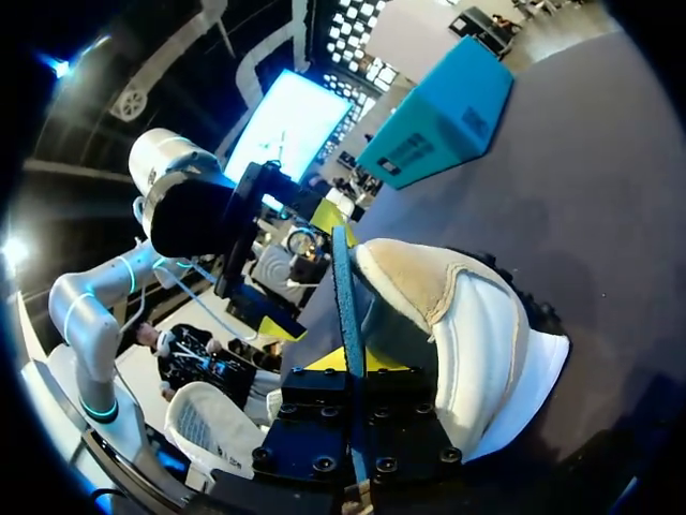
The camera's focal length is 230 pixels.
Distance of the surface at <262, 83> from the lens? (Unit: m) roughly 4.007m
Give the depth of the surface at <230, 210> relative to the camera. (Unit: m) roughly 0.164m
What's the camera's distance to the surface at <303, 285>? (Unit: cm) roughly 282.3cm
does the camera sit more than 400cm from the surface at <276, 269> no
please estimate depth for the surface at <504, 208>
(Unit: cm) roughly 19.3cm
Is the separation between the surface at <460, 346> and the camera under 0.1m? yes
